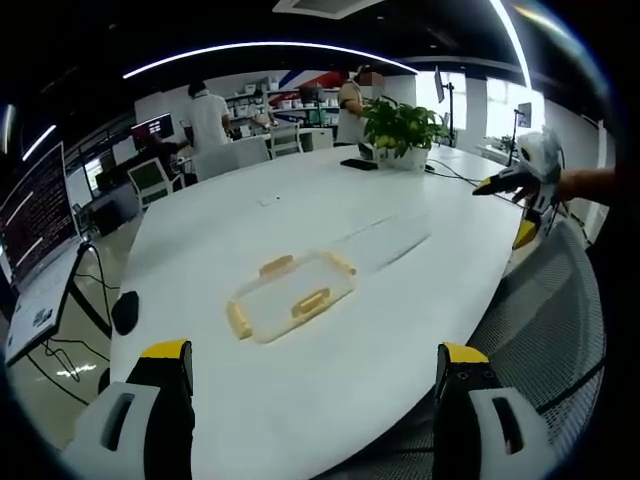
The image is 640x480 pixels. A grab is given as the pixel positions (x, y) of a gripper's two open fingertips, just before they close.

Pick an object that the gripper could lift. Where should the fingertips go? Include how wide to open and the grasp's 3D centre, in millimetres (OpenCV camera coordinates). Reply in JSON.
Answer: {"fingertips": [[257, 282], [297, 264]], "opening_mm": 74, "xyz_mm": [-65, 43, 344]}

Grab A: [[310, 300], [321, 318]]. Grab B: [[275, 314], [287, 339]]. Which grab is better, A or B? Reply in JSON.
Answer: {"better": "A", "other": "misses"}

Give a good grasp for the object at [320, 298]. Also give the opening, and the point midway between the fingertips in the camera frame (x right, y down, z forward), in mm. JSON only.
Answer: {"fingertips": [[285, 319], [337, 299]], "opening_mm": 77, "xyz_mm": [-7, 85, 280]}

